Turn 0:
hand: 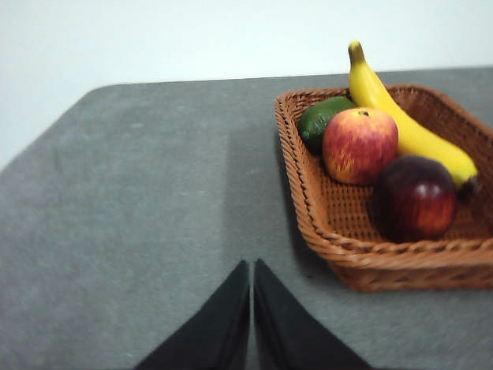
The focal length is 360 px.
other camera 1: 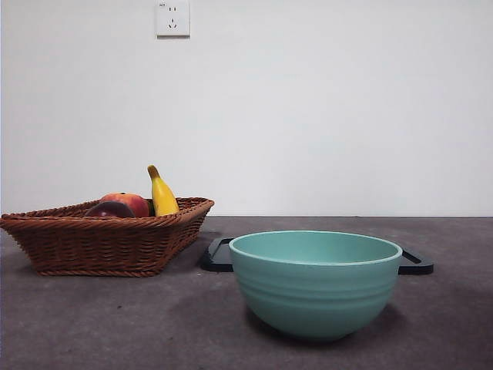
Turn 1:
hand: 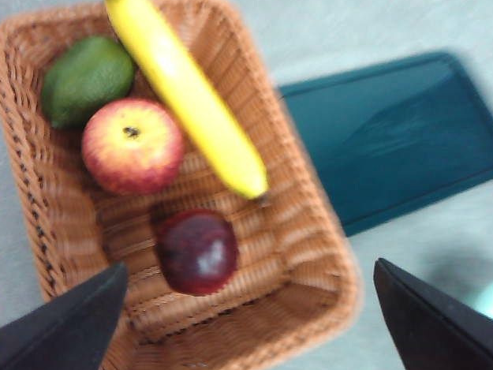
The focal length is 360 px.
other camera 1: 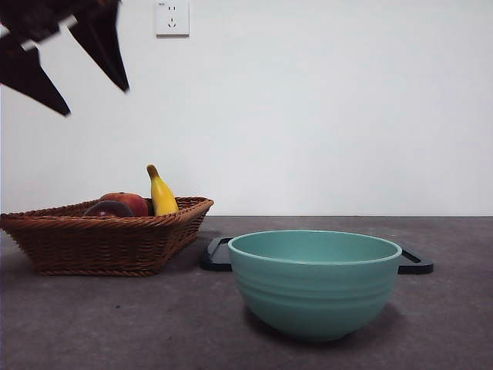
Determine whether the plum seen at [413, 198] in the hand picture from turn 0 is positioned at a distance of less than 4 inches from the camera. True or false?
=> false
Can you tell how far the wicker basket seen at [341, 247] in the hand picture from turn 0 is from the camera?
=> 8.3 inches.
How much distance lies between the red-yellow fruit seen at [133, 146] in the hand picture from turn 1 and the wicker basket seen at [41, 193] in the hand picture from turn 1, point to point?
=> Around 2.6 inches, point to point.
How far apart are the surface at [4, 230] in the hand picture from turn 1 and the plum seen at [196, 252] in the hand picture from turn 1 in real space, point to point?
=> roughly 6.4 inches
